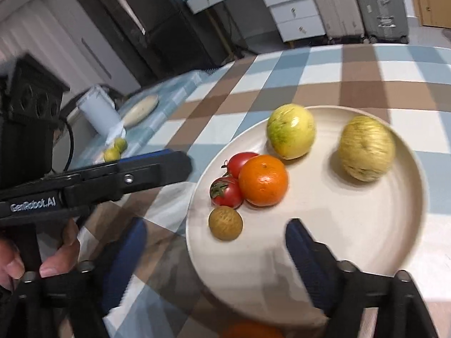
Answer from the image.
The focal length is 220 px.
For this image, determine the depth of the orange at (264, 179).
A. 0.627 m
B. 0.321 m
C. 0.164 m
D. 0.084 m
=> C.
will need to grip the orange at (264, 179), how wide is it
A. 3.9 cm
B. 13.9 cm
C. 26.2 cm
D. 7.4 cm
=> A.
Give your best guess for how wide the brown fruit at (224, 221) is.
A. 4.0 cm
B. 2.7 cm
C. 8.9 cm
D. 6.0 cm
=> B.
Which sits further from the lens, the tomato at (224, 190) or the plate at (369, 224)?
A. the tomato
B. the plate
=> A.
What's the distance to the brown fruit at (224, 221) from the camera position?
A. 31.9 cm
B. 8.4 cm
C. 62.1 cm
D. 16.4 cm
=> D.
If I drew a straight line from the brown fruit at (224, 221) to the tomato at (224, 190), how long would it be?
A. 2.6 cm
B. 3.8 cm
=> A.
